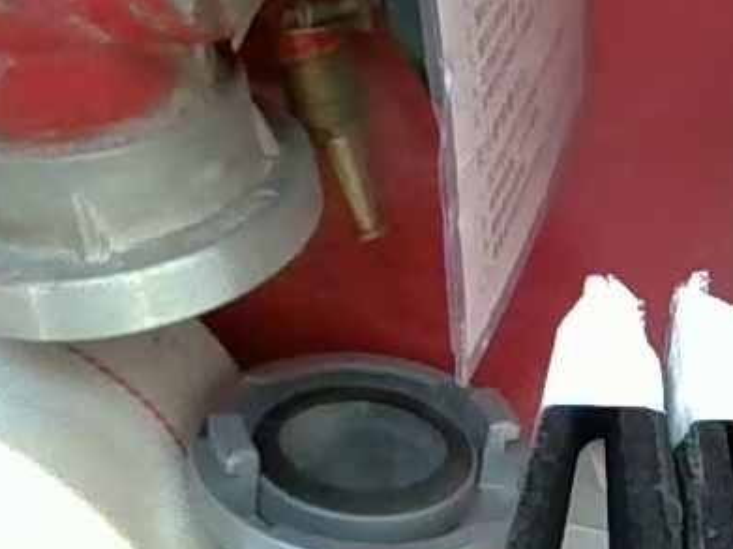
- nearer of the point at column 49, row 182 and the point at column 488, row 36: The point at column 488, row 36.
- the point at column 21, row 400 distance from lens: 34.8 centimetres.
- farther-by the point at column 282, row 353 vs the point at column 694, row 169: 6.5 centimetres.
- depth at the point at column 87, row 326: 29.5 centimetres.
